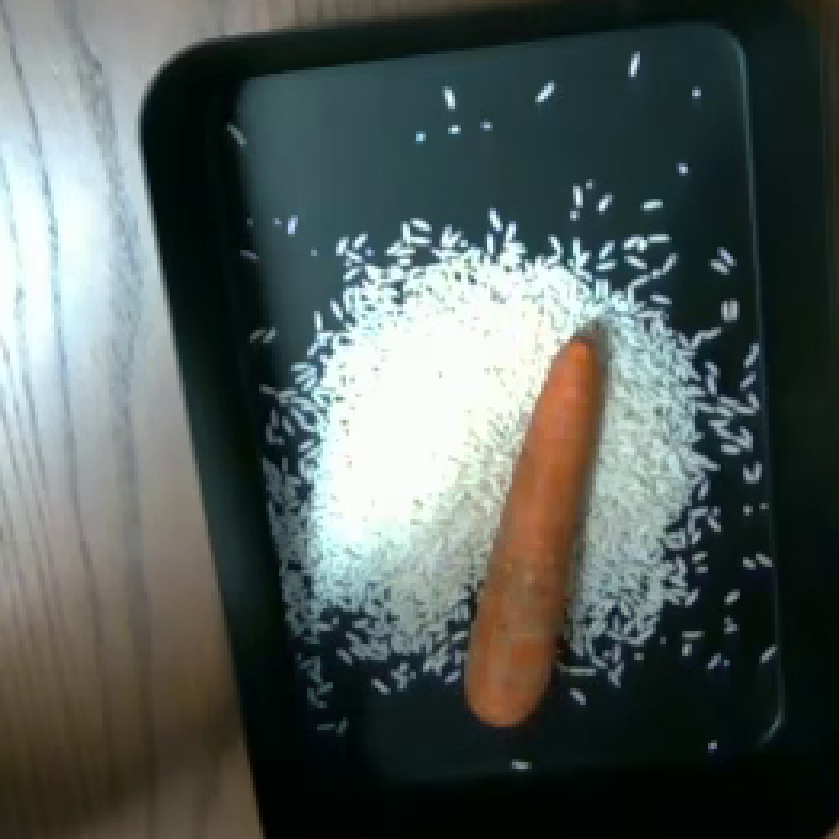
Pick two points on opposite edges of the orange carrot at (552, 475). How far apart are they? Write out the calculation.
True size: about 13.1 cm
Opposite edges: (495, 726), (584, 339)
Size in the image = sqrt((584 - 495)^2 + (726 - 339)^2) = 397 px
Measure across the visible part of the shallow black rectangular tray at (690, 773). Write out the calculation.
True size: about 20.3 cm
Opposite edges: (201, 472), (838, 408)
Size in the image = sqrt((838 - 201)^2 + (472 - 408)^2) = 640 px
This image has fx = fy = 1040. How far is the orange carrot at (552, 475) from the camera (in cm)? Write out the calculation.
Depth = focal length * true size / size in the image = 1040 * 13.1 / 397 = 34.3 cm
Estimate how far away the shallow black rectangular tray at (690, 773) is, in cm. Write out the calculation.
Depth = focal length * true size / size in the image = 1040 * 20.3 / 640 = 33.0 cm
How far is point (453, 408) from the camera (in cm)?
34.2
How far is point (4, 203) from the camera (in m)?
0.337
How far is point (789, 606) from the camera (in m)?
0.352
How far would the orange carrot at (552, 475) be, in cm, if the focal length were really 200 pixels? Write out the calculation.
Depth = focal length * true size / size in the image = 200 * 13.1 / 397 = 6.6 cm
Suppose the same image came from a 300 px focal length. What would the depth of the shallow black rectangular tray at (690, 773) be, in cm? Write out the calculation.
Depth = focal length * true size / size in the image = 300 * 20.3 / 640 = 9.5 cm
